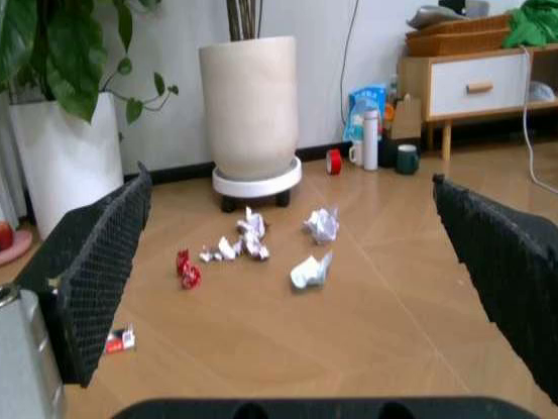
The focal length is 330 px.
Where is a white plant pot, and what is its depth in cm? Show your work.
Pixel: (250, 102)
Opposite edges: (206, 113), (295, 106)
Span in the image = √((295 - 206)² + (113 - 106)²) = 89 px
Physical span ≈ 35.4 cm
Depth = focal length × physical span / span in the image = 330 × 35.4 / 89 = 131.3 cm
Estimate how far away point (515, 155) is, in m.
1.542
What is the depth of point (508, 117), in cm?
187.6
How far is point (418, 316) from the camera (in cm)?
73.5
